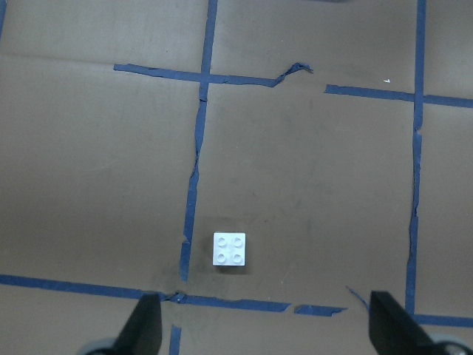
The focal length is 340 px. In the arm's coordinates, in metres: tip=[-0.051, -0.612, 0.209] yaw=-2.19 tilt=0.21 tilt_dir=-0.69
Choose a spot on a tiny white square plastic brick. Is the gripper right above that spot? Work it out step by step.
Tiny white square plastic brick: at (229, 244)
Spot straight below the gripper: (248, 256)
Offset right in the image ≈ -0.019 m
Offset up in the image ≈ 0.015 m
Image right, in the arm's axes = (cos(yaw), sin(yaw)) = (cos(-2.19), sin(-2.19)) = (-0.580, -0.814)
Image up, in the arm's axes = (-sin(yaw), cos(yaw)) = (0.814, -0.580)
Move = offset right × image right + offset up × image up = -0.019 × (-0.580, -0.814) + 0.015 × (0.814, -0.580) = (0.023, 0.007) m
Target = tip + move = (-0.051, -0.612) + (0.023, 0.007) = (-0.028, -0.605) m
Distance to move = √(0.023² + 0.007²) = 0.024 m
Lined up (within 0.02 m)? 0.024 ≥ 0.02, so no
